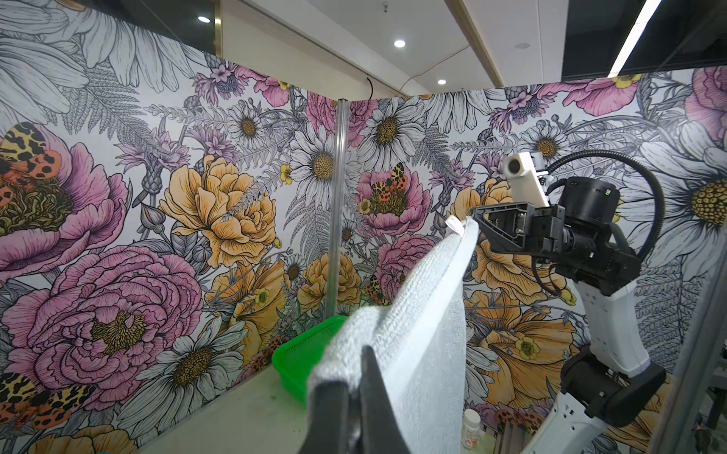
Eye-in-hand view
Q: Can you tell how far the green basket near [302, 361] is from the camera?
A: That's 36.6 in.
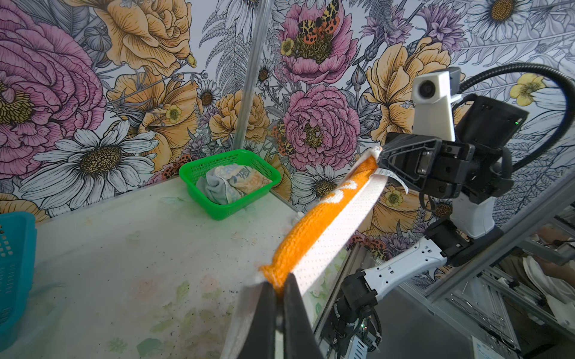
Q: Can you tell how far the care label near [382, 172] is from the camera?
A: That's 9.3 in.
